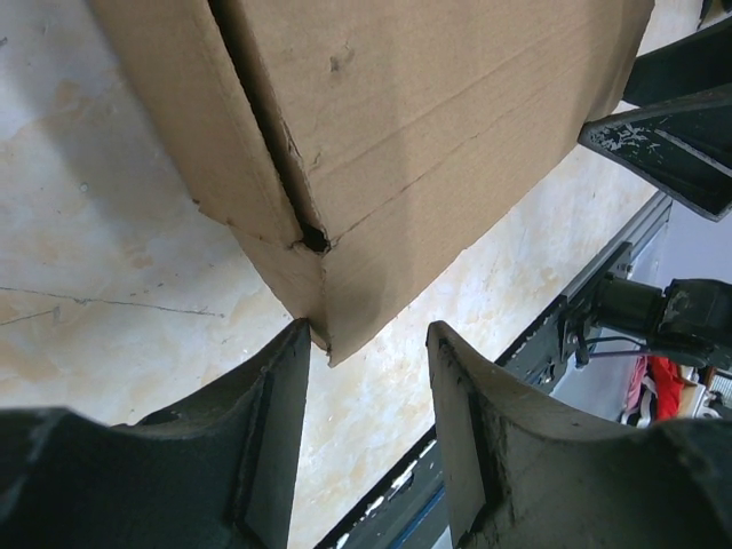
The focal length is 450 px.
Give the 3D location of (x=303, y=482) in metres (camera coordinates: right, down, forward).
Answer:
(-0.038, 0.114, 0.245)

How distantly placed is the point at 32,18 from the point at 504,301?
0.335 meters

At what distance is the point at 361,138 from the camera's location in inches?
4.37

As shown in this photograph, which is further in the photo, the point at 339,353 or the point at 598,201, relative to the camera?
the point at 598,201

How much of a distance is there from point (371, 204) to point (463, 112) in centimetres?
4.6

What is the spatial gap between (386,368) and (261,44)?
21.6 centimetres

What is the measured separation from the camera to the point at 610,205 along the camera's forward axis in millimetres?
502

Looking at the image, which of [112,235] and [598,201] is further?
[598,201]

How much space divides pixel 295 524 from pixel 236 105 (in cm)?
23.9

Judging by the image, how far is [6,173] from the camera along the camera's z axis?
0.387 feet

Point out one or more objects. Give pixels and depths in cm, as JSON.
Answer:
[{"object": "box", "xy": [435, 113], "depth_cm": 13.0}]

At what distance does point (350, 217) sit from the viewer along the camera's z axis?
0.119m

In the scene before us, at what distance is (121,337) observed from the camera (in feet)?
0.500

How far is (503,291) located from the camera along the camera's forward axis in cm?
36.2

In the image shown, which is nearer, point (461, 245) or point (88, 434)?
point (88, 434)

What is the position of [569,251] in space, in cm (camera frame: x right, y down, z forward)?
(19.7, -2.4, 44.5)

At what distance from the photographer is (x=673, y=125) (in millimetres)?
213

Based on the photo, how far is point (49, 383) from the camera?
14.0cm
